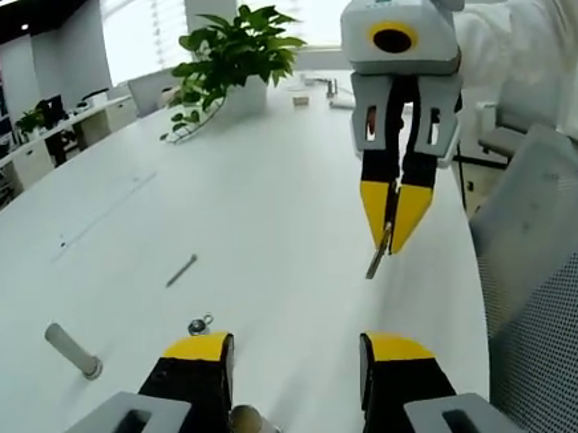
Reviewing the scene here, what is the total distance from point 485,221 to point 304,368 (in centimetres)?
27.3

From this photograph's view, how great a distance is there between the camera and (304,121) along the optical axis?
0.732 meters

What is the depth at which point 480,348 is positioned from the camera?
0.182 meters

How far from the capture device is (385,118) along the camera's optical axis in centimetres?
17.9

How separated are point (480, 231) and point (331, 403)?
0.267 meters

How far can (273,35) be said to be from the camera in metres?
0.698

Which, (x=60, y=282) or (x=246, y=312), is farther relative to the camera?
(x=60, y=282)

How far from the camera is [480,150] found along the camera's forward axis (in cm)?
192.2

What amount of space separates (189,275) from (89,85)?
4.829 meters

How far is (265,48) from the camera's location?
72.3cm

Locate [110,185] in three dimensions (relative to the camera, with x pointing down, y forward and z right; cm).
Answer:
(-6.8, 52.9, -39.3)

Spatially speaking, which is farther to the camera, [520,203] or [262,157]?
[262,157]

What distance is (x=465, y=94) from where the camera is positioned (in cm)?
179.0

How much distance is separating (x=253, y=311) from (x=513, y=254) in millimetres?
283

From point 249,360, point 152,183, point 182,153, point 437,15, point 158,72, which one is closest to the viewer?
point 437,15

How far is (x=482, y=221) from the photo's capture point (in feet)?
0.963

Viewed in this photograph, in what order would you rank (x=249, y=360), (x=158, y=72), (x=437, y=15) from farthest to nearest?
(x=158, y=72) → (x=249, y=360) → (x=437, y=15)

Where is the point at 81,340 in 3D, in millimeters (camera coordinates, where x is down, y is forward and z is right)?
(134, 219, -222)

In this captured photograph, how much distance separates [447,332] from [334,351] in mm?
102

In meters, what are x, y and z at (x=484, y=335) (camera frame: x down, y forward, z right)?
(0.108, 0.191, 0.175)

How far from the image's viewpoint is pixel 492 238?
0.269 m

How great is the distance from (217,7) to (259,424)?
296.8cm

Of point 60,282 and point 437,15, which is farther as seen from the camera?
point 60,282
